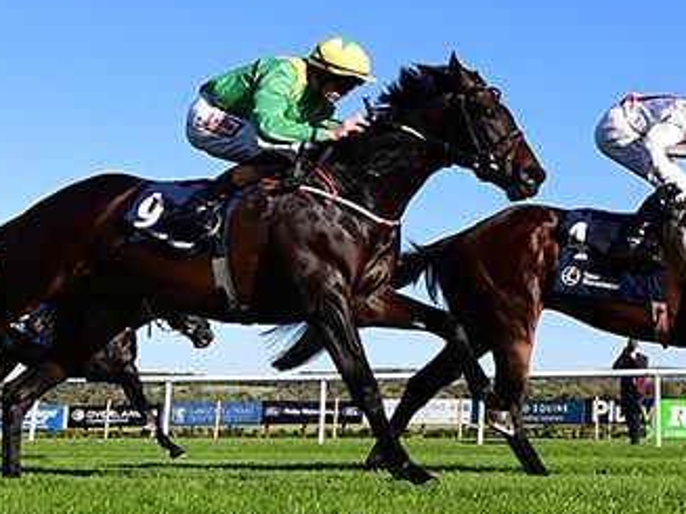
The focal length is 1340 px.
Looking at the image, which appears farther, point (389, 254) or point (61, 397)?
point (61, 397)

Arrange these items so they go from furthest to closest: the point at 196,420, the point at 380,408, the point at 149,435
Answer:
the point at 196,420
the point at 149,435
the point at 380,408

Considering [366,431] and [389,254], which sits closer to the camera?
[389,254]

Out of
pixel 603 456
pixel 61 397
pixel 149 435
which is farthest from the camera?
pixel 61 397

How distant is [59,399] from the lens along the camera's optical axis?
46.7 meters

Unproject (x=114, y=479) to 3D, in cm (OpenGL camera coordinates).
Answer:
(-119, -116, -705)

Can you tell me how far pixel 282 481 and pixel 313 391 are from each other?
30132 mm

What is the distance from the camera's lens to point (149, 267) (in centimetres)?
726

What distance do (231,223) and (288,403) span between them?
78.1 ft

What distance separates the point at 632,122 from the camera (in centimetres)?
887

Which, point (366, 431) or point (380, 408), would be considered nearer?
point (380, 408)

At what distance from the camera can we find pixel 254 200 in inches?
274

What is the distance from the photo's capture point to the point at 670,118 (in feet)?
28.5

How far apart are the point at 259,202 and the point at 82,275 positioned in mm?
1204

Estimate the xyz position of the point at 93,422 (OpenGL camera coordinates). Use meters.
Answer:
(-5.54, -3.68, -29.99)

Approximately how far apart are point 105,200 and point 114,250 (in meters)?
0.32

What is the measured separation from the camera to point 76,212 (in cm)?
748

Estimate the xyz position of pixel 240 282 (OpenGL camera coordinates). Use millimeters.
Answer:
(-534, -131, -6976)

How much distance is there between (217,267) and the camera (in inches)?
276

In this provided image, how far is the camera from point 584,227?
869cm

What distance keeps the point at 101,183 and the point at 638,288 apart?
3474 mm

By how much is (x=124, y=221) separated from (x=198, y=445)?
996 centimetres

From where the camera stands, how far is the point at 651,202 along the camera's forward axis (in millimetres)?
8583
